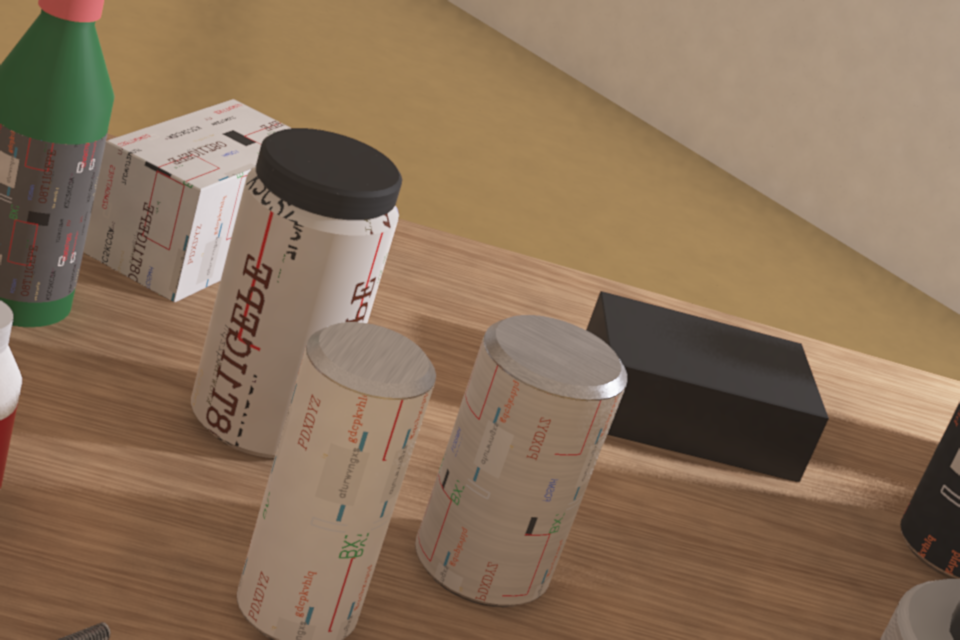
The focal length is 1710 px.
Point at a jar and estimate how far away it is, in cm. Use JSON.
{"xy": [292, 275], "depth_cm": 77.9}
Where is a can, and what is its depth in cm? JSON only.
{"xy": [519, 459], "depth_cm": 73.8}
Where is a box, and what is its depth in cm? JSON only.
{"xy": [711, 388], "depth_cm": 93.4}
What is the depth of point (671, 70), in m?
3.823
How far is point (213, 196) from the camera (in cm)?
92.0
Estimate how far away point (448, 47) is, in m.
3.947
